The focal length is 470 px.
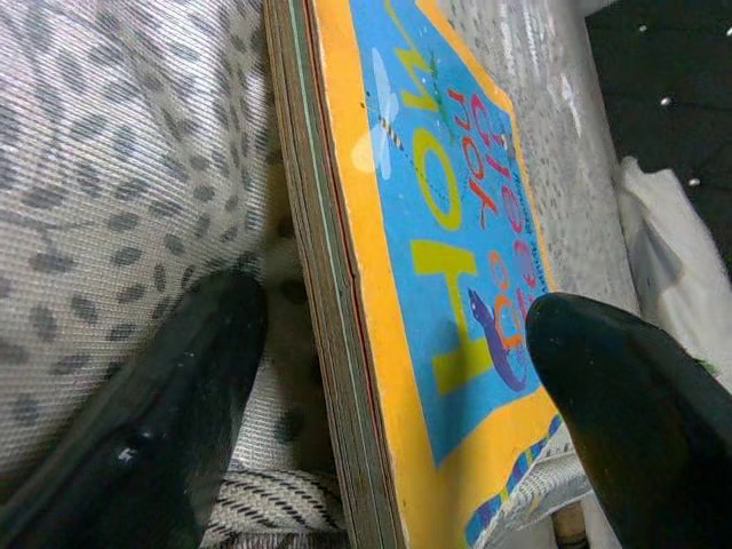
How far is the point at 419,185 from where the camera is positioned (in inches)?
4.90

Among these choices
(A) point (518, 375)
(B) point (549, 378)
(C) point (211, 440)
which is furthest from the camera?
(A) point (518, 375)

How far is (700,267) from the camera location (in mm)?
903

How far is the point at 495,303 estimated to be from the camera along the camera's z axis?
0.153 meters

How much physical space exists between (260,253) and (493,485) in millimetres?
81

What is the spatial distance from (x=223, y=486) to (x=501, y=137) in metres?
0.211

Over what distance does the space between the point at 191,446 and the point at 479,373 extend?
8.2 cm

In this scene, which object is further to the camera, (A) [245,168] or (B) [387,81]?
(B) [387,81]

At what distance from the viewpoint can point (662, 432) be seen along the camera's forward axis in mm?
64

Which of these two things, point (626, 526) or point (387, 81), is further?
point (387, 81)

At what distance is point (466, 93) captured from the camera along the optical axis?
19.7 centimetres

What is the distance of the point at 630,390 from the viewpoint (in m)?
0.069

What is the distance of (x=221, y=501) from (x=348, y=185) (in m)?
0.061

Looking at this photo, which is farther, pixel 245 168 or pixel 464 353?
pixel 464 353

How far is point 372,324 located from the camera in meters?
0.084

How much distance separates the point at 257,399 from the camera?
3.73 inches

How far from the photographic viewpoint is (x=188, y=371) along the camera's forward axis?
64 mm

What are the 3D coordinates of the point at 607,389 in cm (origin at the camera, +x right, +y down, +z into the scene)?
(3.9, 1.9, 7.5)

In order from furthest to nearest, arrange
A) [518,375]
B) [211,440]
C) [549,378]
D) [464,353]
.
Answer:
[518,375]
[464,353]
[549,378]
[211,440]

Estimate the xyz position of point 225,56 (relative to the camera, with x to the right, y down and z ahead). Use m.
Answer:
(-0.029, -0.045, 0.095)

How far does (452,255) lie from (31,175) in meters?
0.099

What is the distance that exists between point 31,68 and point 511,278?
15.6 cm

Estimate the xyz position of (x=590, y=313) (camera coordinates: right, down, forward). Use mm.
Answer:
(40, 7, 83)
